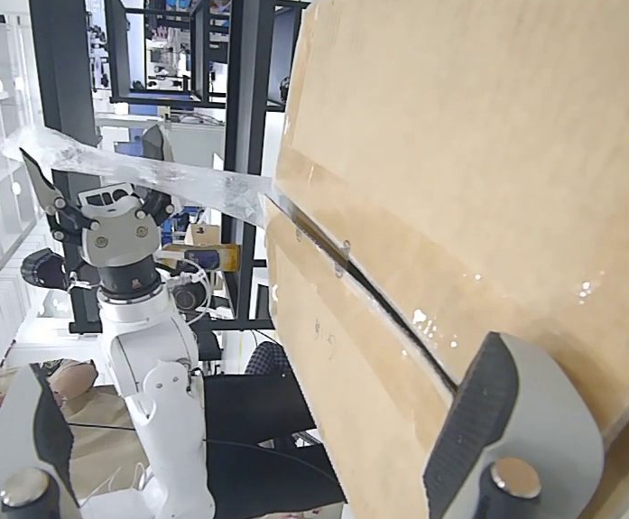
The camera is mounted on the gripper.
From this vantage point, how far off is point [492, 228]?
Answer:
0.12m
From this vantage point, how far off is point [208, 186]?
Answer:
0.38m
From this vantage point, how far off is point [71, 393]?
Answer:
0.89m
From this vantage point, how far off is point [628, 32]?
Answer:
0.09m
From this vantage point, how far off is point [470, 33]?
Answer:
0.13m
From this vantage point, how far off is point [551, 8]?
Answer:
0.11m
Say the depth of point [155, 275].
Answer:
0.44m
